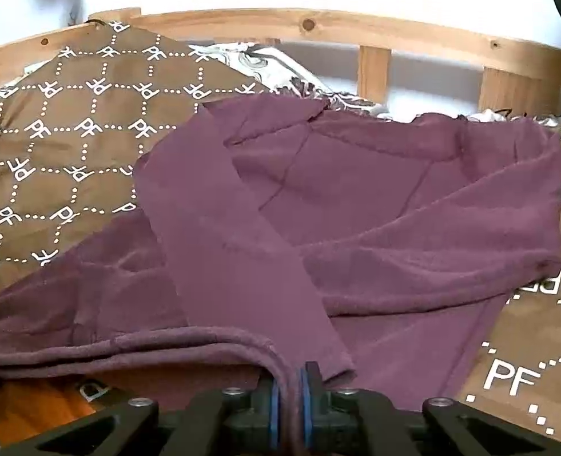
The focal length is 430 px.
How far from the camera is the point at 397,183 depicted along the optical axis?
0.403 metres

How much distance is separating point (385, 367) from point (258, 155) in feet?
0.938

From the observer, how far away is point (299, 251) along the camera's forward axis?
1.140ft

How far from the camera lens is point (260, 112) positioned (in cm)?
52.9

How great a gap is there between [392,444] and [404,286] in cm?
24.2

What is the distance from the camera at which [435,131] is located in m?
0.422

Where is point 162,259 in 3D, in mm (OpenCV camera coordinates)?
(-100, 25, 352)

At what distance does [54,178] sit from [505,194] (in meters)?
0.482

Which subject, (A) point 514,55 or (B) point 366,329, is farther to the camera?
(A) point 514,55

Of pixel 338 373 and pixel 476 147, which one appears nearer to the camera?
pixel 338 373

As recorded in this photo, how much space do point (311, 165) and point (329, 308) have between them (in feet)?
0.625

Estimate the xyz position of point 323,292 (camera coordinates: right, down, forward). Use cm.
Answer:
(3.2, 4.7, 31.2)

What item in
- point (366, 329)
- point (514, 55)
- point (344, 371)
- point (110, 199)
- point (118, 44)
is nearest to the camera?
point (344, 371)

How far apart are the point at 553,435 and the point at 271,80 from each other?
1.939ft

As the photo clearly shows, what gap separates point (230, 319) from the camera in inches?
10.96

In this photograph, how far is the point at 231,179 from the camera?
440 mm

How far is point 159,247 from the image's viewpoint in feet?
1.190

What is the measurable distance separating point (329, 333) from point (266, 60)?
53.1 cm

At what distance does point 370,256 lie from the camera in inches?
12.87

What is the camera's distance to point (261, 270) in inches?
12.46

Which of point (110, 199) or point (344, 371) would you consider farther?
point (110, 199)

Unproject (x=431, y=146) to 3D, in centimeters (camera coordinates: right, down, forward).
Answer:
(15.3, -8.6, 41.5)

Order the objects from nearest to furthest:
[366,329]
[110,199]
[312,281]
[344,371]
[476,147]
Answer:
1. [344,371]
2. [366,329]
3. [312,281]
4. [476,147]
5. [110,199]
